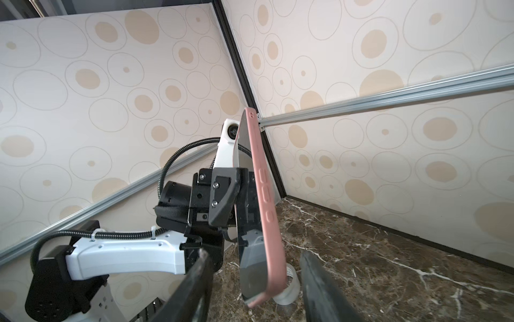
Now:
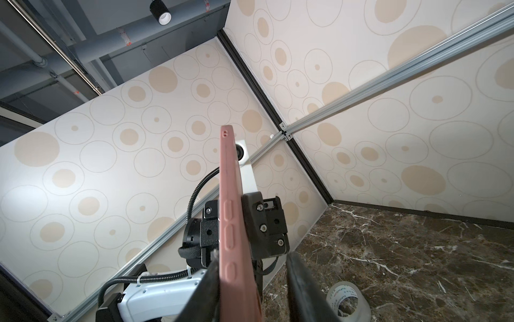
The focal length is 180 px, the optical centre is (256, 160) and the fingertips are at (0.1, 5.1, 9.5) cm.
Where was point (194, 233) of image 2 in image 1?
[172, 195]
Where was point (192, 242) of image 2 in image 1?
[169, 203]
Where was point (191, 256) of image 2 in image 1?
[171, 215]
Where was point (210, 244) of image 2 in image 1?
[198, 207]
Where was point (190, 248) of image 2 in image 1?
[171, 207]
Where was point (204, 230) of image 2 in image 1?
[195, 193]
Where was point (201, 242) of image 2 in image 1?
[190, 203]
